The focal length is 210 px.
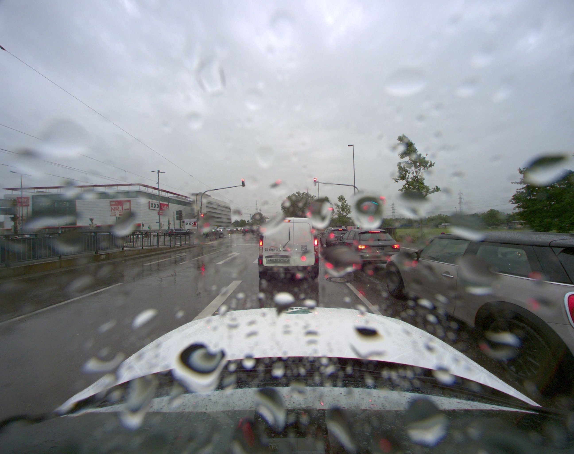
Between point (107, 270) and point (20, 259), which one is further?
point (107, 270)

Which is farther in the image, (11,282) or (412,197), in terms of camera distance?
(412,197)

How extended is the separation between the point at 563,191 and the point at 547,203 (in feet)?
7.18

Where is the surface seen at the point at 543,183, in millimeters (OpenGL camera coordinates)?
(35344, 5858, -30122)

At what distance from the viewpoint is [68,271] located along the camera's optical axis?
752cm

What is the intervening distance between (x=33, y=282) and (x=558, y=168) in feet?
168

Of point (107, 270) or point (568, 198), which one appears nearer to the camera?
point (107, 270)

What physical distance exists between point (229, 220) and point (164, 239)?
11.1m

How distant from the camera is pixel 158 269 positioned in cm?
1358

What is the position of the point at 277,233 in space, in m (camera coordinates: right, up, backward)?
(-0.37, -0.21, -5.90)

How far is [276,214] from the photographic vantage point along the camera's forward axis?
19.5 feet

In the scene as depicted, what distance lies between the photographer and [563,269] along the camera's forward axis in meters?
1.94

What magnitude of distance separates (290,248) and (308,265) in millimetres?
679

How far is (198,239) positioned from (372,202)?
17787 millimetres

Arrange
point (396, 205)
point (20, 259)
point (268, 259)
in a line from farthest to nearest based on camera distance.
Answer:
point (396, 205) → point (20, 259) → point (268, 259)

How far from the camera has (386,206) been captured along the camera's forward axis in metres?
22.2

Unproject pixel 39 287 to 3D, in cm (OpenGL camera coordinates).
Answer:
(-816, -199, -698)

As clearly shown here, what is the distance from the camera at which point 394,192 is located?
2197 centimetres

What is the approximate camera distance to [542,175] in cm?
3059

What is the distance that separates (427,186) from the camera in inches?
615

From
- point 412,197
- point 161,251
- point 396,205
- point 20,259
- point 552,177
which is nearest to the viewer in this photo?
point 20,259

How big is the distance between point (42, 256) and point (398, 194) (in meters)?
24.5

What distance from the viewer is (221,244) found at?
78.0 ft
